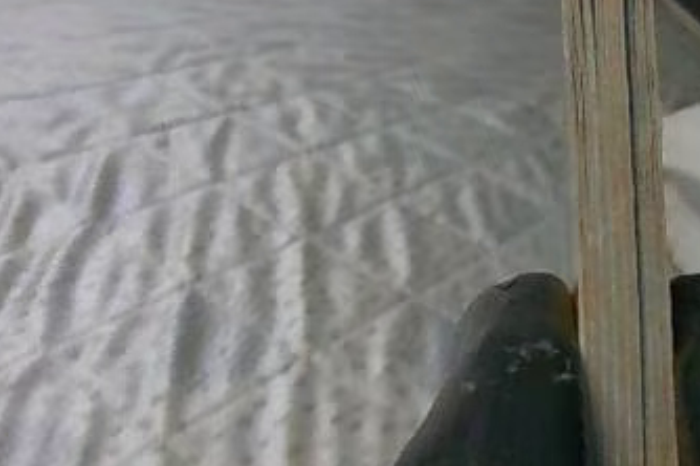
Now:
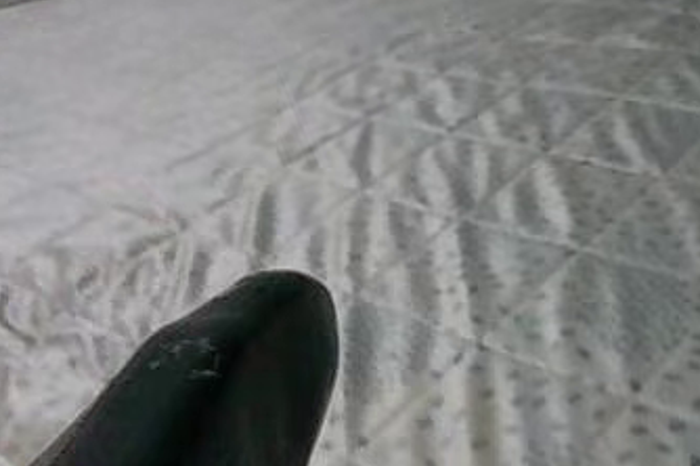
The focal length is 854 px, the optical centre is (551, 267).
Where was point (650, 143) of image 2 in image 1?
[490, 217]
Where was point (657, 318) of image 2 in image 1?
hidden
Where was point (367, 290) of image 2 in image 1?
[205, 284]
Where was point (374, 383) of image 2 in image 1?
[200, 374]
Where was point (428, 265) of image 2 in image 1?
[269, 275]
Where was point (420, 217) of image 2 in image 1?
[267, 227]
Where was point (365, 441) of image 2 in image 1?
[184, 428]
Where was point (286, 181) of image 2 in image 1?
[132, 153]
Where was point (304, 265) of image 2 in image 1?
[143, 243]
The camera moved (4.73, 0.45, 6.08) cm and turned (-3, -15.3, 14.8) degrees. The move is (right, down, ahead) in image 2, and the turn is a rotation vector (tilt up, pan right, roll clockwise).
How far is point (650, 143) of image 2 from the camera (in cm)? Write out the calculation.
Match in image 1: (490, 217)
Lens distortion: small
Corrected for the turn = (490, 217) rotated by (3, 15.3, -14.8) degrees = (701, 159)
Disparity in x = 701 - 650 = 51 px
Pixels from centre = 701 - 551 = 150 px
Depth = (focal length · move right - pixels from centre · move ahead) / disparity = (854 · 4.73 - 150 · 6.08) / 51 = (4039.42 - 912) / 51 = 3127.42 / 51 = 61.3 cm
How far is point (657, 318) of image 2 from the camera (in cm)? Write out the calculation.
Match in image 1: hidden, so can't triangulate
Depth by eye ≈ 46.3 cm
